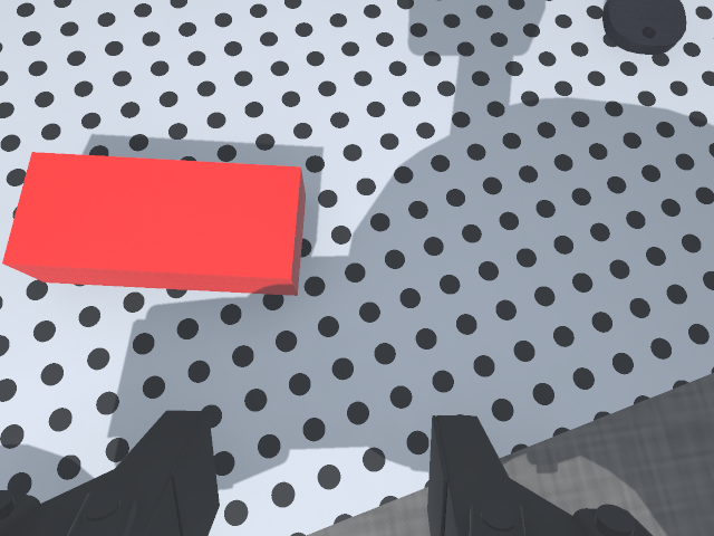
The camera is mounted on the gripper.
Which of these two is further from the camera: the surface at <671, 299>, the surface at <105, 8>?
I'd go with the surface at <105, 8>.
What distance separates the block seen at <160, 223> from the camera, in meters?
0.105 meters or so.
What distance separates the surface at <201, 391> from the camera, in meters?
It's 0.110 meters away.
